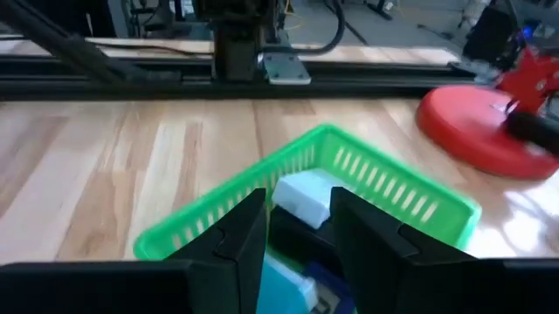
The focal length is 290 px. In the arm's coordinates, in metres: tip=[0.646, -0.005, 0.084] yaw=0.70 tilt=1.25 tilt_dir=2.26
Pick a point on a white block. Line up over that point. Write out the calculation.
White block: pixel (304, 196)
Spot straight below the gripper: (297, 273)
Error right in the picture: about 0.005 m
Error up in the picture: about 0.042 m
Picture right, in the arm's axes = (cos(yaw), sin(yaw)) = (cos(0.70), sin(0.70)) = (0.765, 0.644)
Picture up, in the arm's axes = (-sin(yaw), cos(yaw)) = (-0.644, 0.765)
Move = error right * picture right + error up * picture up = 0.005 * (0.765, 0.644) + 0.042 * (-0.644, 0.765) = (-0.023, 0.035) m
New position = tip + move = (0.646, -0.005) + (-0.023, 0.035) = (0.623, 0.030) m
Length of the move = sqrt((-0.023)^2 + 0.035^2) = 0.042 m
Lined up before the move (within 0.02 m)? 0.042 >= 0.02, so no
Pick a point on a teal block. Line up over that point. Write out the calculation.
Teal block: pixel (281, 278)
Spot straight below the gripper: (297, 273)
Error right in the picture: about -0.008 m
Error up in the picture: about -0.003 m
Picture right, in the arm's axes = (cos(yaw), sin(yaw)) = (cos(0.70), sin(0.70)) = (0.765, 0.644)
Picture up, in the arm's axes = (-sin(yaw), cos(yaw)) = (-0.644, 0.765)
Move = error right * picture right + error up * picture up = -0.008 * (0.765, 0.644) + (-0.003) * (-0.644, 0.765) = (-0.004, -0.007) m
New position = tip + move = (0.646, -0.005) + (-0.004, -0.007) = (0.642, -0.012) m
Length of the move = sqrt((-0.004)^2 + (-0.007)^2) = 0.008 m
Lined up before the move (within 0.02 m)? 0.008 < 0.02, so yes
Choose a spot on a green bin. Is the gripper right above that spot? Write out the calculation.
Green bin: pixel (376, 187)
Spot straight below the gripper: (297, 273)
Error right in the picture: about 0.061 m
Error up in the picture: about 0.073 m
Picture right, in the arm's axes = (cos(yaw), sin(yaw)) = (cos(0.70), sin(0.70)) = (0.765, 0.644)
Picture up, in the arm's axes = (-sin(yaw), cos(yaw)) = (-0.644, 0.765)
Move = error right * picture right + error up * picture up = 0.061 * (0.765, 0.644) + 0.073 * (-0.644, 0.765) = (0.000, 0.095) m
New position = tip + move = (0.646, -0.005) + (0.000, 0.095) = (0.646, 0.090) m
Length of the move = sqrt(0.000^2 + 0.095^2) = 0.095 m
Lined up (within 0.02 m)? 0.095 >= 0.02, so no
